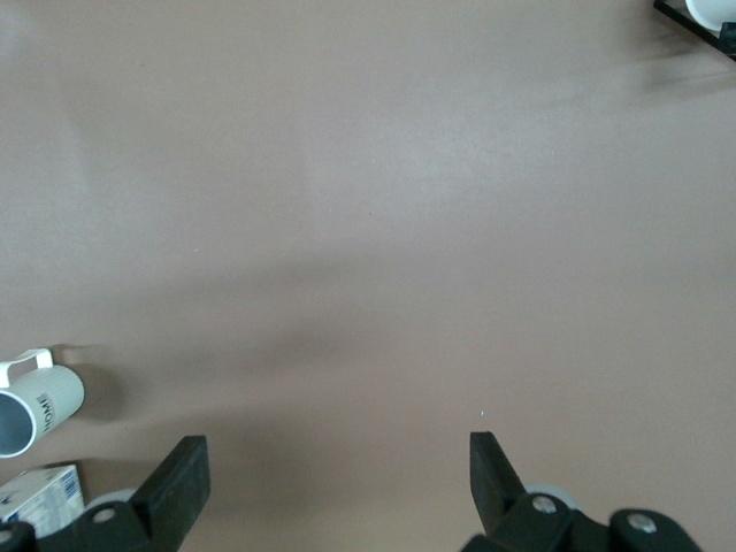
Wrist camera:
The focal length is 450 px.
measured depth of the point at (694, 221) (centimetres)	56
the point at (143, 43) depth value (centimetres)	53
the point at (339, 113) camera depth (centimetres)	54
